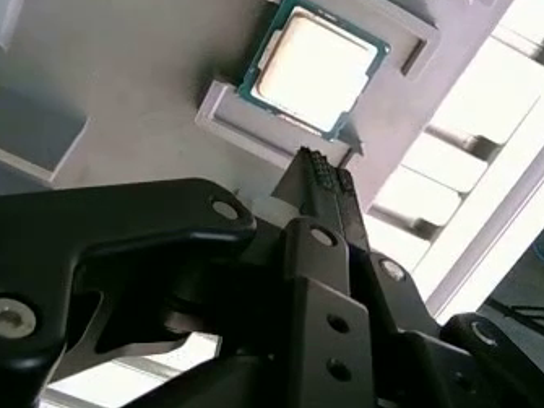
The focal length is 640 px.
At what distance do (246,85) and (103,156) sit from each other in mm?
64

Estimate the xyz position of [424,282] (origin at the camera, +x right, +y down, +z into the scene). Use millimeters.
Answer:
(65, 33, 274)

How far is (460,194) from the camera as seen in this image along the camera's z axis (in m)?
0.255

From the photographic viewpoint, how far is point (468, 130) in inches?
9.49

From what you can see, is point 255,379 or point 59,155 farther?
point 59,155

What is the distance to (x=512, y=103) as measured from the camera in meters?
0.235

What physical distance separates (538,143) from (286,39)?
0.107 metres

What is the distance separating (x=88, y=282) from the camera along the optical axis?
0.094 metres

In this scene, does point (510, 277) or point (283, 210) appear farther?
point (510, 277)

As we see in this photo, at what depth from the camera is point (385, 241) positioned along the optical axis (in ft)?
0.868

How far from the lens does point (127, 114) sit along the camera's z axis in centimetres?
23.1

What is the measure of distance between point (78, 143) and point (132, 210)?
0.145 m

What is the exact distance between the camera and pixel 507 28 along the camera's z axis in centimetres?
22.3

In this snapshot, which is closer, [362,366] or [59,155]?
[362,366]

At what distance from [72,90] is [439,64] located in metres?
0.127

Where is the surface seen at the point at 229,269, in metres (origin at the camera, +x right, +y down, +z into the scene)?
(-0.007, 0.011, 0.111)

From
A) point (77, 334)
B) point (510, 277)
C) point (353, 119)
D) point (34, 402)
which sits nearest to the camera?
point (34, 402)

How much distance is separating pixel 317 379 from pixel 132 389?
0.810 ft

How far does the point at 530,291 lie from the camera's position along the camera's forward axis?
1.332 meters

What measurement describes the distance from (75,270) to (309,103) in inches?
5.48

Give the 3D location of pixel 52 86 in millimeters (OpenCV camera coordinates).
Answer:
(-77, -41, 227)

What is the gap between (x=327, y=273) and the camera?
11.1cm

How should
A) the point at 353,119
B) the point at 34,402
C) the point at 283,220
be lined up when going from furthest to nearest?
1. the point at 353,119
2. the point at 283,220
3. the point at 34,402
